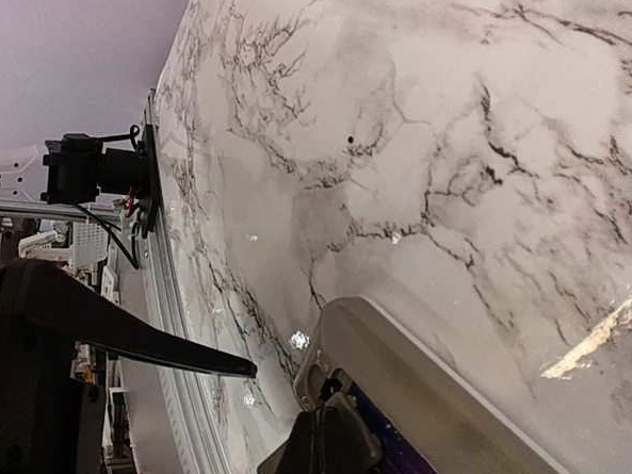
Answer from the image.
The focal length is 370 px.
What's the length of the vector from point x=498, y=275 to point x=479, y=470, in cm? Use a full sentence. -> From point x=498, y=275 to point x=479, y=470 it is 4.8 cm.
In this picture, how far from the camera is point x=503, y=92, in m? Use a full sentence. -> The camera sees point x=503, y=92 at a depth of 0.086 m.
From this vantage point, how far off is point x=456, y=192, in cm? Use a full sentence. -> Point x=456, y=192 lies at roughly 9.8 cm from the camera.
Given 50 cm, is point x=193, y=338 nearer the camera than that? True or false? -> true
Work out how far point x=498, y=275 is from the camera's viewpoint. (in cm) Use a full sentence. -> In camera coordinates, point x=498, y=275 has a depth of 8.6 cm.
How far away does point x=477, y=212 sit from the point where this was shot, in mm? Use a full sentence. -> Point x=477, y=212 is at a depth of 92 mm.
